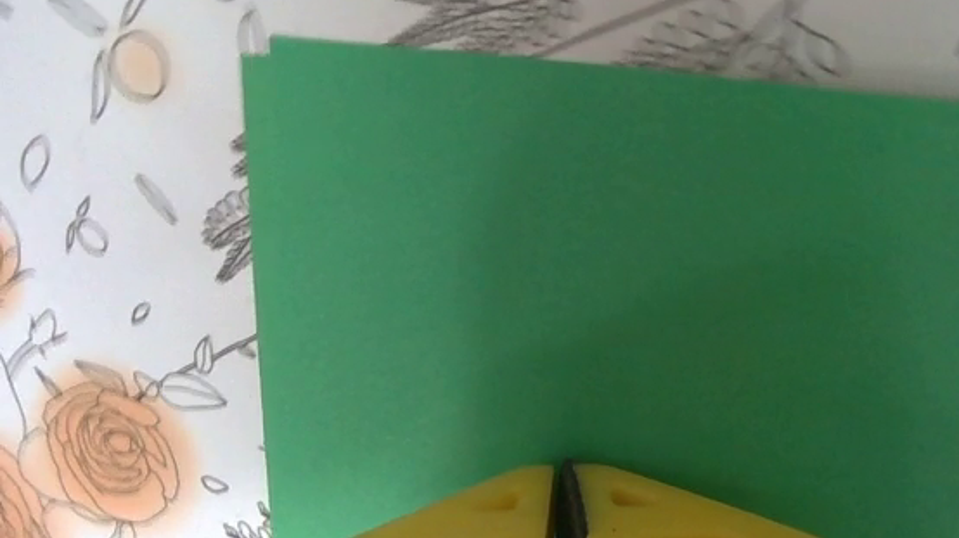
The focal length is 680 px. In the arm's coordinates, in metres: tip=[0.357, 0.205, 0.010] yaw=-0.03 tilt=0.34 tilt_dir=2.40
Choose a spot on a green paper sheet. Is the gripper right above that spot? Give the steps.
Green paper sheet: pixel (745, 293)
Where the gripper would land: (567, 493)
Gap right in the image ≈ 0.022 m
Gap up in the image ≈ 0.031 m
Image right, in the arm's axes = (cos(yaw), sin(yaw)) = (cos(-0.03), sin(-0.03)) = (1.000, -0.030)
Image up, in the arm's axes = (-sin(yaw), cos(yaw)) = (0.030, 1.000)
Move = gap right × image right + gap up × image up = 0.022 × (1.000, -0.030) + 0.031 × (0.030, 1.000) = (0.023, 0.030) m
New position = tip + move = (0.357, 0.205) + (0.023, 0.030) = (0.380, 0.235) m
Length of the move = √(0.023² + 0.030²) = 0.038 m
Lined up (within 0.02 m)? 0.038 ≥ 0.02, so no
